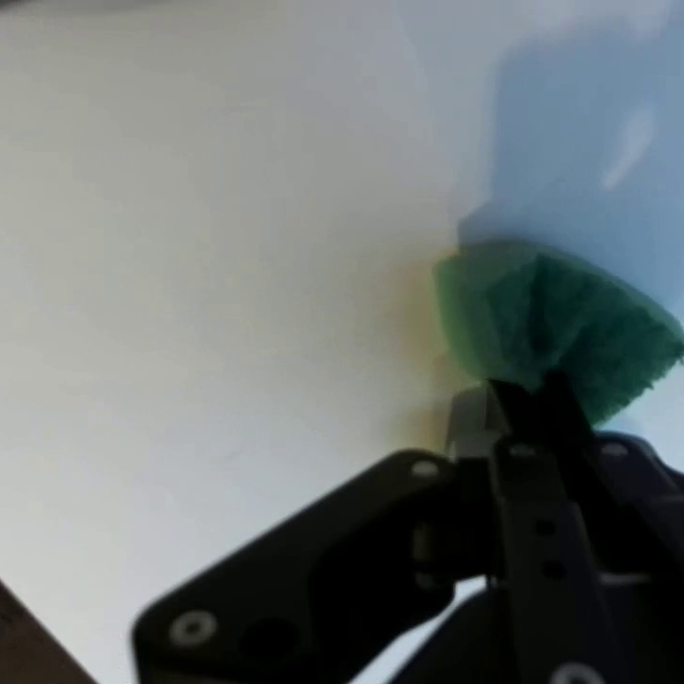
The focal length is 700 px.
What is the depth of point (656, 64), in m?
0.154
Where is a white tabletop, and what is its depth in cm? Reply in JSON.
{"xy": [163, 284], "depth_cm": 16.3}
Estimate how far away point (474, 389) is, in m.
0.177
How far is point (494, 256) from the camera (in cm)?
16.2
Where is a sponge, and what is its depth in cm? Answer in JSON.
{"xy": [620, 328], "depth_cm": 15.9}
